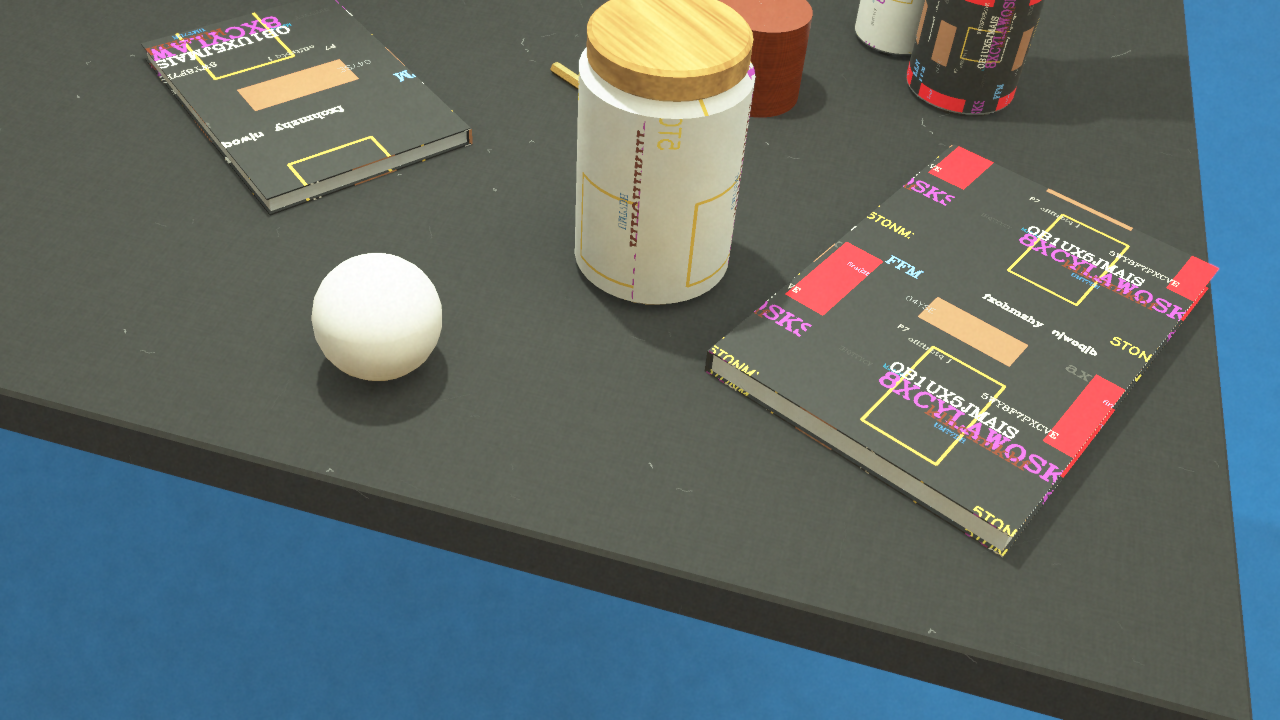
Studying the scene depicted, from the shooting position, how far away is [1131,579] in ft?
1.57

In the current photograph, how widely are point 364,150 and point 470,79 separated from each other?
4.10 inches

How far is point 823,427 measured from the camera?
0.52m

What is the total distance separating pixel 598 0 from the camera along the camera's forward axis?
78.6 centimetres

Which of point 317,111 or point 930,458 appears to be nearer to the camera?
point 930,458

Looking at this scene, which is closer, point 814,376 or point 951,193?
point 814,376

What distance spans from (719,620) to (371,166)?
313 mm

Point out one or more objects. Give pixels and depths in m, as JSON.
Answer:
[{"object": "book", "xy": [304, 101], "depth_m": 0.665}, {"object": "ball", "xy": [377, 317], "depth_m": 0.493}]

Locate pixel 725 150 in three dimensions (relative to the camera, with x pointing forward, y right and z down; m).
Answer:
(0.519, 0.038, -0.092)

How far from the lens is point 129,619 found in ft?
4.71

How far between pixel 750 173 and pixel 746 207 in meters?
0.03

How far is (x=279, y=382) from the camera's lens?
1.733 feet

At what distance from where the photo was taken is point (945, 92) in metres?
0.70

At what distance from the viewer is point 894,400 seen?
1.713ft

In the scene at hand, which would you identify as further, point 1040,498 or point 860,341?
point 860,341

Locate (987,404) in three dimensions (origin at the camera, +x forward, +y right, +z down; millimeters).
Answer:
(524, 154, 20)

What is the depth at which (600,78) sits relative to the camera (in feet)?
1.66

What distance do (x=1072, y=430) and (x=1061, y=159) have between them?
0.23m
